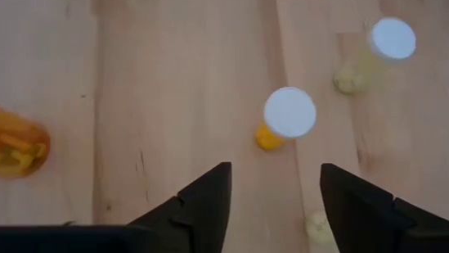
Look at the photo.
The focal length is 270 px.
Suppose a pointer is wrongly resting on the orange bottle at (20, 137) instead of the white cap at (290, 113). To fix it, should it slide right or left in the picture?
Options: right | left
Answer: right
If I put my fingers on the left side of the orange bottle at (20, 137), from the camera's view, are they between the orange bottle at (20, 137) and the white cap at (290, 113)?
Options: no | yes
Answer: no
